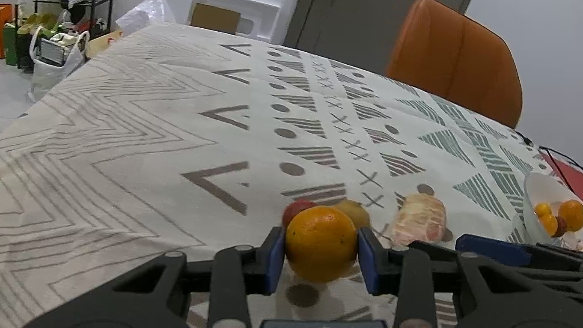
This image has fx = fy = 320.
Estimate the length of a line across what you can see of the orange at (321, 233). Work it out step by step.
Real size ≈ 3.5 cm
Opposite edges: (321, 206), (321, 282)
Apparent size = 282 - 206 = 76 px
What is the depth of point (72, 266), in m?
0.11
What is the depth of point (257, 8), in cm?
144.0
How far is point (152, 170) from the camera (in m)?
0.18
